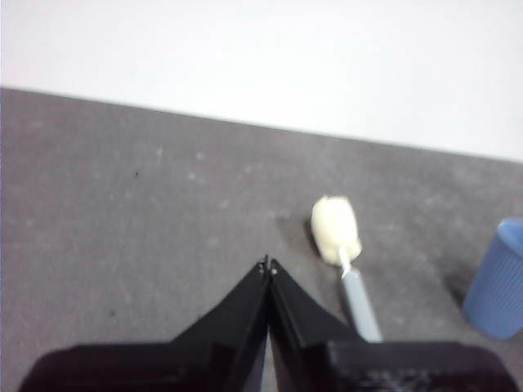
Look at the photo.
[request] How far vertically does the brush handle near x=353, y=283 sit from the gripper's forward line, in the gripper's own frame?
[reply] Moving 5.9 inches down aligns it.
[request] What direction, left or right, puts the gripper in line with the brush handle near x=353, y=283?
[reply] Right, I think.
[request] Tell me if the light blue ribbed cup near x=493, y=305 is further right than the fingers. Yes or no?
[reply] yes
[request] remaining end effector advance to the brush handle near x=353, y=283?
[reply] That'd be 8.5 inches.
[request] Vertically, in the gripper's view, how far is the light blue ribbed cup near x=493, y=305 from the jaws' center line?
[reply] 6.8 inches down relative to the gripper axis.
